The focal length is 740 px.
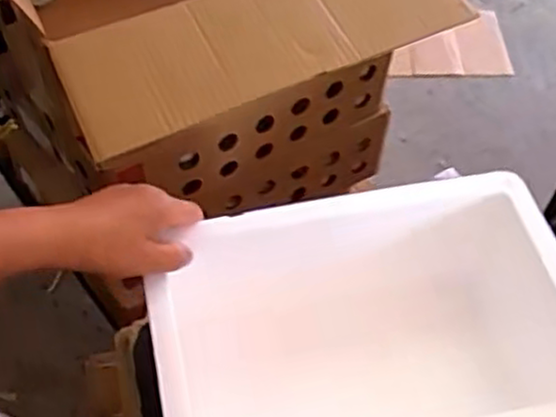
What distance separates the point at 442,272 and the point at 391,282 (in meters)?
0.047

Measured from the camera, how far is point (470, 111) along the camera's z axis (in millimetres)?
2034

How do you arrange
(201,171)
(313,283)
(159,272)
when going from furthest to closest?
(201,171) → (313,283) → (159,272)

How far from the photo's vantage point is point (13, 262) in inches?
20.80

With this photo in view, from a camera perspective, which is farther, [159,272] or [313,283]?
[313,283]

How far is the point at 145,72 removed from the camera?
73.3cm

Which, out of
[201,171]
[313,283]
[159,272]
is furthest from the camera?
[201,171]

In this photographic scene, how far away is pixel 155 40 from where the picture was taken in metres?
0.750

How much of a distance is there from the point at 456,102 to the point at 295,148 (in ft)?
3.754

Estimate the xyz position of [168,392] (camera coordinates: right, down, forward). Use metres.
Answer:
(-0.089, 0.147, 0.601)

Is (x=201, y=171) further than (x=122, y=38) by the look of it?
Yes

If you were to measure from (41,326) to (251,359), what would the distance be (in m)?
1.088

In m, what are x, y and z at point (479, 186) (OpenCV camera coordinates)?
(0.175, -0.020, 0.658)

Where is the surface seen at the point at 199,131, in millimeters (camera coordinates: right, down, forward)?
(-97, -95, 900)

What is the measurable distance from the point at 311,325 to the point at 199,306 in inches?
4.13

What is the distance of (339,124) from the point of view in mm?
1082

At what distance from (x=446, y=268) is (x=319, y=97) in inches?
15.58

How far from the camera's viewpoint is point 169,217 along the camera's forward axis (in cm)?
58.8

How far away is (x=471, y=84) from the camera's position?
7.067 ft

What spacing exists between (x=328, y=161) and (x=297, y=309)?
474 millimetres

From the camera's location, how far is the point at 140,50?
743mm

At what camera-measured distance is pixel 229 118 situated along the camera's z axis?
90.7 cm

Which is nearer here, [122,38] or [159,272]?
[159,272]
